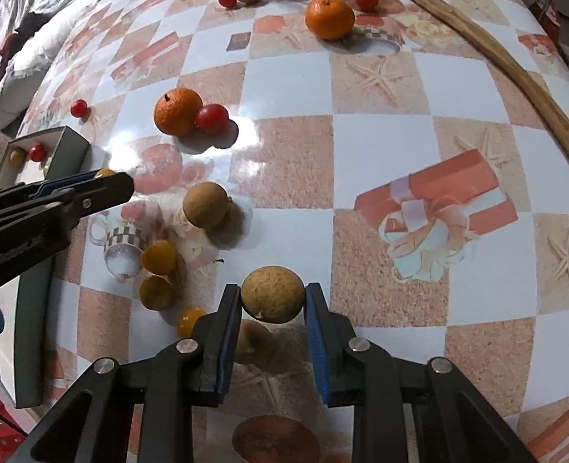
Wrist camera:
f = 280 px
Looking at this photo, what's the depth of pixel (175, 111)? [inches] approx. 6.4 inches
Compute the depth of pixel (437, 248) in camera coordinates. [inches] approx. 5.3 inches
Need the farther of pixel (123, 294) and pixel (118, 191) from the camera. pixel (123, 294)
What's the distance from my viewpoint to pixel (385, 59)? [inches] approx. 6.6 inches
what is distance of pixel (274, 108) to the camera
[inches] approx. 6.9 inches
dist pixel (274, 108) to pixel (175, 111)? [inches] approx. 2.6 inches
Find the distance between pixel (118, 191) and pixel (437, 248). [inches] approx. 7.2 inches
